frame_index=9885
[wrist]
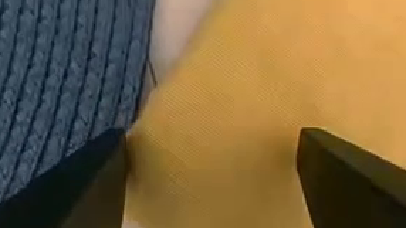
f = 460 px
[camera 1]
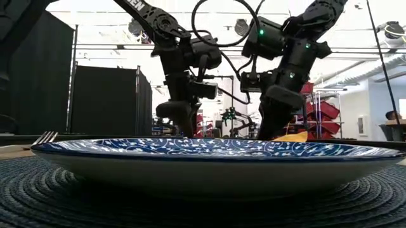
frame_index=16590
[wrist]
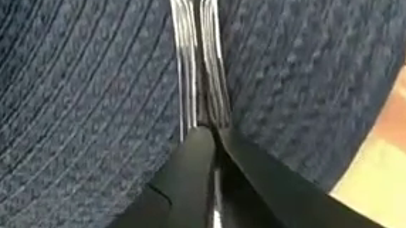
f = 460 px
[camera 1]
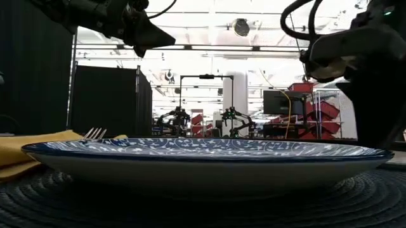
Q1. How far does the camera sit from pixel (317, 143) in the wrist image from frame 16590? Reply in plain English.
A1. It's about 113 millimeters away.

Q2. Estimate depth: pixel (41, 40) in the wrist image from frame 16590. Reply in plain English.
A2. 110 millimeters, roughly.

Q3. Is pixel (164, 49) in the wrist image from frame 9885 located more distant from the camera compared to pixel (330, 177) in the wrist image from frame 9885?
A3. yes

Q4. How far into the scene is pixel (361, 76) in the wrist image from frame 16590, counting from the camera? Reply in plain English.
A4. 109 millimeters, roughly.

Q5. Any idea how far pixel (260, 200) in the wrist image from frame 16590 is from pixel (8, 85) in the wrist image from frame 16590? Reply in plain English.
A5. Around 74 millimeters, point to point.

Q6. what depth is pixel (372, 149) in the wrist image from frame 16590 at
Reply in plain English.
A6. I'd say 116 millimeters.

